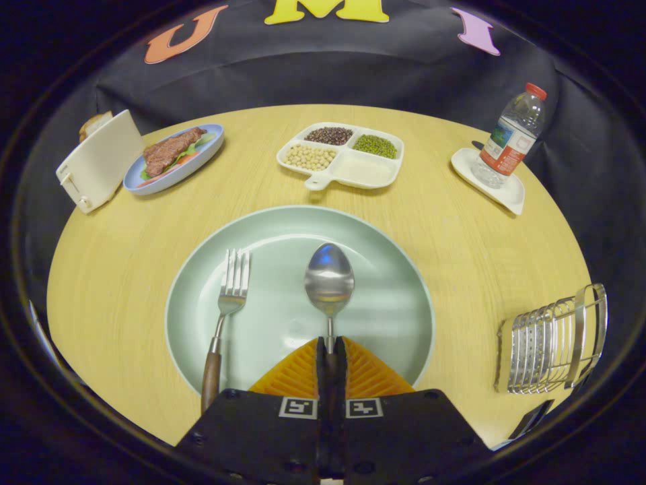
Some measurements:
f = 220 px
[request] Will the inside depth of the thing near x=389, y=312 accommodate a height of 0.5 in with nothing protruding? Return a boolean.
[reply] true
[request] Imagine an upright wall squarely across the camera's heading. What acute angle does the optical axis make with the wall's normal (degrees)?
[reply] about 59 degrees
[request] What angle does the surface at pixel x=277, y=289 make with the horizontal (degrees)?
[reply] about 2 degrees
